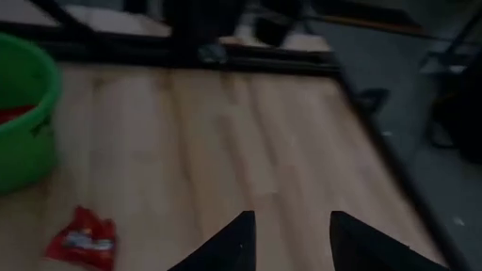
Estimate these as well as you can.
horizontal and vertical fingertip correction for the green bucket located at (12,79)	31.9 centimetres left, 3.0 centimetres up
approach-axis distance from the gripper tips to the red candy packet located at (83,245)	20.3 centimetres
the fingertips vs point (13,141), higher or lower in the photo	lower
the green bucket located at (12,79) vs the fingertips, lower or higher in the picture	higher
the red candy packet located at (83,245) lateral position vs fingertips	22.4 centimetres left
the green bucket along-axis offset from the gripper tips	28.6 centimetres
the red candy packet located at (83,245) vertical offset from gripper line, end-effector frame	14.9 centimetres down
